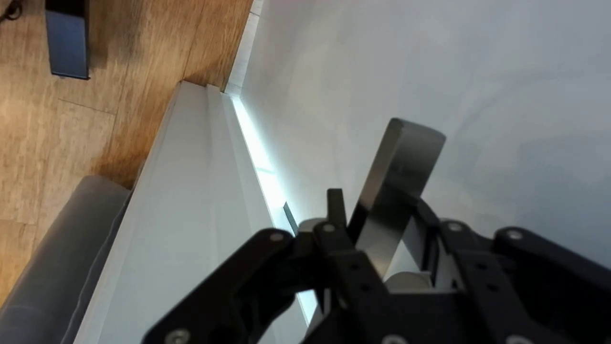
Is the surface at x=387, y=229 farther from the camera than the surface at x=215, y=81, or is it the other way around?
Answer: The surface at x=215, y=81.
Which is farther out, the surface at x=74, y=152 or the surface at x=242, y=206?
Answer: The surface at x=74, y=152.
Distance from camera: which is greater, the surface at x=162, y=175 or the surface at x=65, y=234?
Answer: The surface at x=65, y=234.
